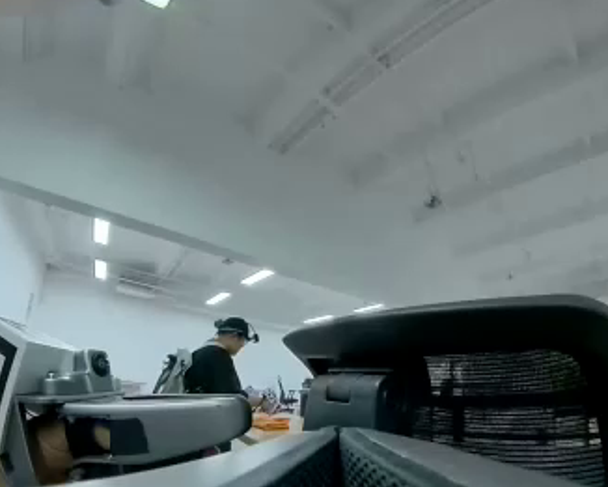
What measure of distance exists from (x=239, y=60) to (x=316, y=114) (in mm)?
1023

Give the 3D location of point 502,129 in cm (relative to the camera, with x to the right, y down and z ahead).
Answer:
(258.8, -161.2, 317.9)

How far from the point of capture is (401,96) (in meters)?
3.03

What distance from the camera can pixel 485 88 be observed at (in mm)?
2753

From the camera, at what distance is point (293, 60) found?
2709mm

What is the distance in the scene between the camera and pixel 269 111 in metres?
3.25

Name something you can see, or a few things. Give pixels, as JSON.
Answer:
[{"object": "distant person", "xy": [211, 362]}]

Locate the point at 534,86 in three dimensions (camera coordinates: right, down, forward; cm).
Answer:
(261.9, -196.2, 254.5)

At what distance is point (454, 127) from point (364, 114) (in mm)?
1173

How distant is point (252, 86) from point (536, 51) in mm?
3102

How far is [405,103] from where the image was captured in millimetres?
3118

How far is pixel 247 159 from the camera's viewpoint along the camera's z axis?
11.127ft

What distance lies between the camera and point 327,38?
247.2 cm

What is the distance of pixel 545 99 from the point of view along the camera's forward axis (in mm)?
2640

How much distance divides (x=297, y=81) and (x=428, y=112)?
1599 millimetres
